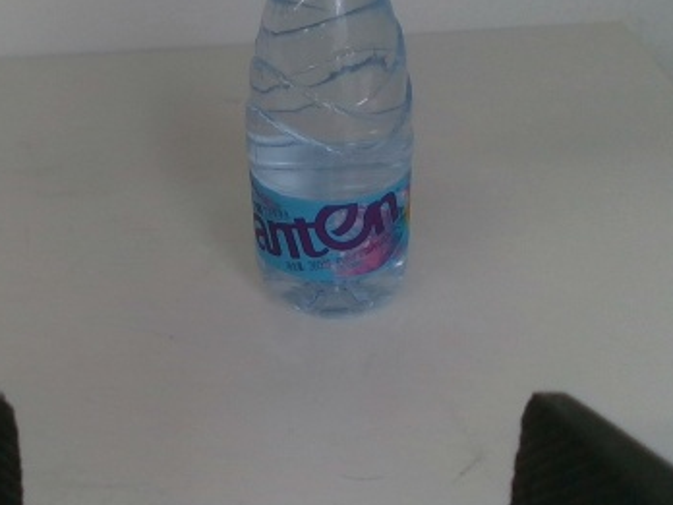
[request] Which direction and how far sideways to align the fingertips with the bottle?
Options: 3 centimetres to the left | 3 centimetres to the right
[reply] 3 centimetres to the right
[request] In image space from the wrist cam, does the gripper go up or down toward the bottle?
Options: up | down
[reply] up
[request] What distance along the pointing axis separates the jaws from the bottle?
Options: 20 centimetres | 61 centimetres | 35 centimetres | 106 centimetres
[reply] 20 centimetres
